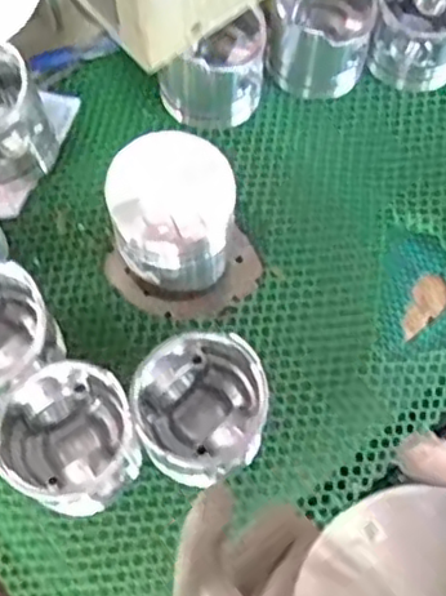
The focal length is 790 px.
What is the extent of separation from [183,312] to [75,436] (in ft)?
0.430

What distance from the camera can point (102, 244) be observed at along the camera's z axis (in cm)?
63.6

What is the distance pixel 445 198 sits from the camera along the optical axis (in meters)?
0.669

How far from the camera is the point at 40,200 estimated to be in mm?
655

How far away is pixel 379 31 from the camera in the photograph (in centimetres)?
67.5

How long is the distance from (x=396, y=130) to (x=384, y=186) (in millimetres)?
61

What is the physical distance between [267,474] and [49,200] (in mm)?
285

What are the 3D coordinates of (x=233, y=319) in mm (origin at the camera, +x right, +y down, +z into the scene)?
(8, 16, 614)

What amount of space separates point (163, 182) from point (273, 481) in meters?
0.231

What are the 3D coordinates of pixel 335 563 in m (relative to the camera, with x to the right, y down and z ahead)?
(0.039, 0.092, 0.277)

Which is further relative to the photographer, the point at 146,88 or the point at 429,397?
the point at 146,88

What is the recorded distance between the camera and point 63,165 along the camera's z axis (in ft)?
2.211

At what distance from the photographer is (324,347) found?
2.010ft

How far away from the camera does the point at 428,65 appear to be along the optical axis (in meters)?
0.682

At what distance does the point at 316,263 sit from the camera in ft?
2.078

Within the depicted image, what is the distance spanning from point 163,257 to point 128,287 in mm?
73

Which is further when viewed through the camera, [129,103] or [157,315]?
[129,103]

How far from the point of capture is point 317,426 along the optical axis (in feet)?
1.949

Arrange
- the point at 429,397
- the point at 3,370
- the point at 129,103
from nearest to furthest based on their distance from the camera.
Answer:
the point at 3,370
the point at 429,397
the point at 129,103

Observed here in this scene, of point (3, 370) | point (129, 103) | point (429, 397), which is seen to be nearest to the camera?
point (3, 370)

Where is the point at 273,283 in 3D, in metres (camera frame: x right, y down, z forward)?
(0.041, -0.012, 0.631)

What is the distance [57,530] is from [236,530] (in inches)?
5.03

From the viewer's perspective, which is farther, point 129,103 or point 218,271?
point 129,103
